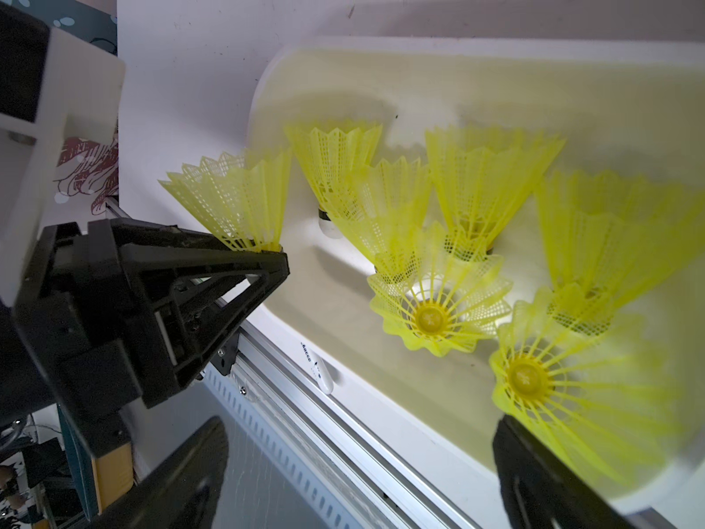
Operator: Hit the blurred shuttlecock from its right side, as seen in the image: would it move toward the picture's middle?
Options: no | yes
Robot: yes
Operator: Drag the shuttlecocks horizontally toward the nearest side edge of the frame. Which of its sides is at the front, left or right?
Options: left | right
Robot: right
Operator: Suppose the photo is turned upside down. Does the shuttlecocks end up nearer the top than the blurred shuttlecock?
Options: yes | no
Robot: no
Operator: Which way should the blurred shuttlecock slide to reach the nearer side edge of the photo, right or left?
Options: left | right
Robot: right
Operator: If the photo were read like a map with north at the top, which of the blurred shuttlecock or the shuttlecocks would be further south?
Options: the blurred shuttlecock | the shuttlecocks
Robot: the blurred shuttlecock
